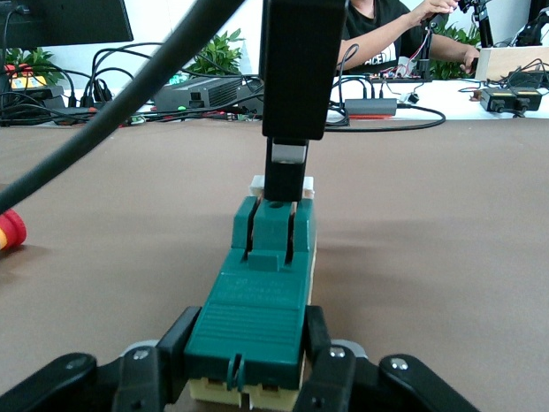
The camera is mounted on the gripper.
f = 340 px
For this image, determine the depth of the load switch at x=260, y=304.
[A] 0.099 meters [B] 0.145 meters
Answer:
B
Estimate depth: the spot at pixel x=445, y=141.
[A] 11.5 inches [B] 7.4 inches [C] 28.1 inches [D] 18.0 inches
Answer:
D
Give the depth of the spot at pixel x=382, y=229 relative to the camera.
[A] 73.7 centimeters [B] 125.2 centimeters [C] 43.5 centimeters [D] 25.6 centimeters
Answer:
D
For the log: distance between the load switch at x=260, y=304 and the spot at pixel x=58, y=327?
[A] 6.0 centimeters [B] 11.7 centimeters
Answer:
B
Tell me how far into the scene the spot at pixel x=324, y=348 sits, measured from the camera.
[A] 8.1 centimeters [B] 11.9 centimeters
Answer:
B
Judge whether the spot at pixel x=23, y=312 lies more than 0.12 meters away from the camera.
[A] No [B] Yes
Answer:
B
